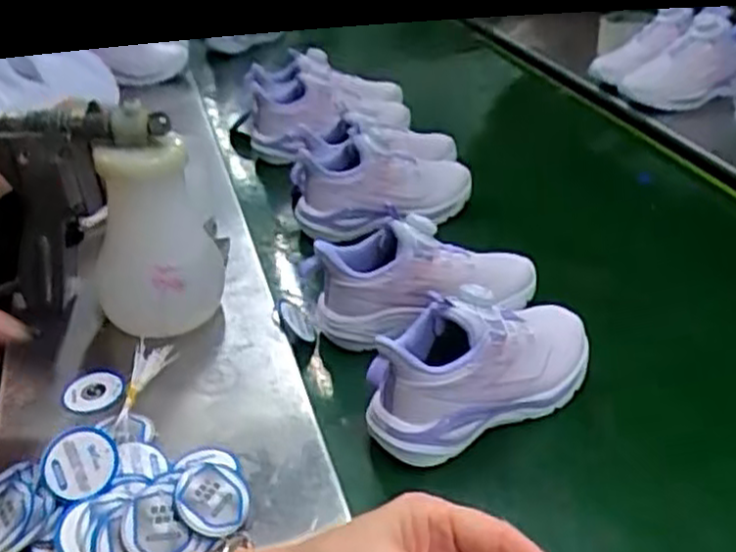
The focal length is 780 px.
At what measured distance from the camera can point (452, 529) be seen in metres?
0.340

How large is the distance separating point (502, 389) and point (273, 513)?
7.35 inches

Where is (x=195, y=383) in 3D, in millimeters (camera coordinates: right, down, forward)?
(-134, 83, 606)

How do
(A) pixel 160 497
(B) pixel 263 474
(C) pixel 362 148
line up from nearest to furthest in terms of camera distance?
(A) pixel 160 497 < (B) pixel 263 474 < (C) pixel 362 148

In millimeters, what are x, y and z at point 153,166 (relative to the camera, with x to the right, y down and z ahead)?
(-160, -81, 583)

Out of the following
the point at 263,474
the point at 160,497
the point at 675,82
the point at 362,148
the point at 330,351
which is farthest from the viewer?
the point at 675,82

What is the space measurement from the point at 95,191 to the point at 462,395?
0.346 meters

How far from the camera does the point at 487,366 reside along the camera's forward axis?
1.820ft

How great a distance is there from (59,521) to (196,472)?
88mm

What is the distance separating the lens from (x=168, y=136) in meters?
0.599

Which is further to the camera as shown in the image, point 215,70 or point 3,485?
point 215,70

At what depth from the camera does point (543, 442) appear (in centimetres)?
58.0

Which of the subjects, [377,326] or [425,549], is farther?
[377,326]

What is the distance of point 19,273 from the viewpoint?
673 millimetres

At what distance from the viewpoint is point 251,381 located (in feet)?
2.006

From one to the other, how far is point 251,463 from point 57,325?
0.828 feet

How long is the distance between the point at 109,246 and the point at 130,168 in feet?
0.279

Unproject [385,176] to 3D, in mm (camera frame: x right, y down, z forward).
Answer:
(17, -100, 788)

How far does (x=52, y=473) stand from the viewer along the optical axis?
1.648ft

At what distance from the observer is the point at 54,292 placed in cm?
68.9

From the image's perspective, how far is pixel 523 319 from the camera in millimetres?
606

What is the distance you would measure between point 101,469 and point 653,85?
74.1 centimetres

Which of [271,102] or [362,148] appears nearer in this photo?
[362,148]
